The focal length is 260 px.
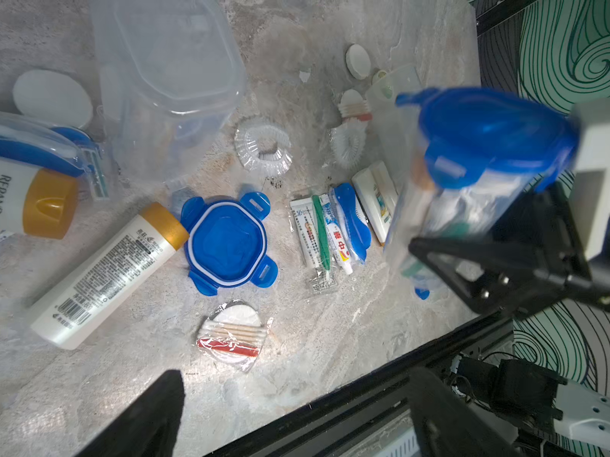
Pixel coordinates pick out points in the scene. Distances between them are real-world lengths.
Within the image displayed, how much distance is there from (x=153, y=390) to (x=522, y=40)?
0.955 meters

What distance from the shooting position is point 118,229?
21.7 cm

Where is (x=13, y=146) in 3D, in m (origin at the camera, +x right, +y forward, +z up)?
(-0.187, 0.157, 0.050)

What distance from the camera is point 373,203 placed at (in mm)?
378

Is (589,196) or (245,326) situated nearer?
(589,196)

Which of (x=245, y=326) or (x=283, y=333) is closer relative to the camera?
(x=245, y=326)

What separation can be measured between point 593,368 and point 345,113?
757 mm

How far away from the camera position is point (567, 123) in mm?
167

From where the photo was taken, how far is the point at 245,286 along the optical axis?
280 mm

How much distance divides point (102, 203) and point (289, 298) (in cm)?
20.8

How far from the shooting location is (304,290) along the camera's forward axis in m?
0.324

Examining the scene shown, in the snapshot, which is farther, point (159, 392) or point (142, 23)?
point (142, 23)

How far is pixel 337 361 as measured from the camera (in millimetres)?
346

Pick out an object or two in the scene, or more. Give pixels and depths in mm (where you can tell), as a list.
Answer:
- blue comb (352,221): 371 mm
- round white packet (233,336): 264 mm
- loose blue lid (227,241): 269 mm
- clear tub (468,190)
- white bottle (108,272): 194 mm
- wrapped green toothbrush (320,234): 335 mm

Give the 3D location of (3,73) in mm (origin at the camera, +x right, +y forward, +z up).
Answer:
(-224, 183, 108)

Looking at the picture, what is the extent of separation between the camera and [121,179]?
0.220m

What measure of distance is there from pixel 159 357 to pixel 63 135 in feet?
0.621

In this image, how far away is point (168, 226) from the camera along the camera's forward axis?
220mm
